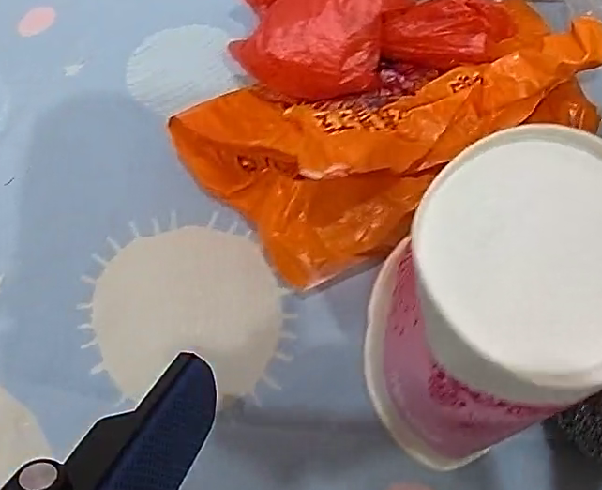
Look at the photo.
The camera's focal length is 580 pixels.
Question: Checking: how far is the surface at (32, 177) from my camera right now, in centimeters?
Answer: Estimated at 19.7 centimeters.

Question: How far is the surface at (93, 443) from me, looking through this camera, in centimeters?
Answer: Roughly 8.8 centimeters.

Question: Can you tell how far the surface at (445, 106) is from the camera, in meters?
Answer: The surface at (445, 106) sits about 0.171 meters away.

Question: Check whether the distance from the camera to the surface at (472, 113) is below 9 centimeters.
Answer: no

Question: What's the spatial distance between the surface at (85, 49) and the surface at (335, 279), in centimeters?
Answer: It's about 14.3 centimeters.

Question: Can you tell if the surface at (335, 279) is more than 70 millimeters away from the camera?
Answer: yes

